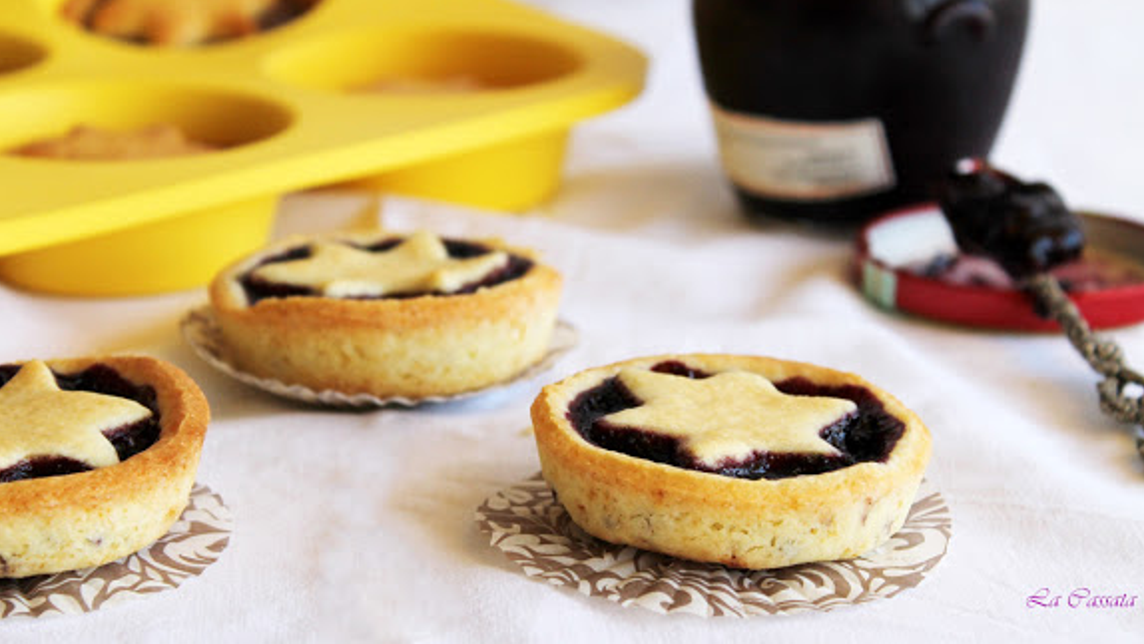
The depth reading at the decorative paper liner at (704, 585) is 15.5in.
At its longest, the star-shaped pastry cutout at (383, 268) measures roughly 2.1in.
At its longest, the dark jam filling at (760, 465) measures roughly 2.3in.
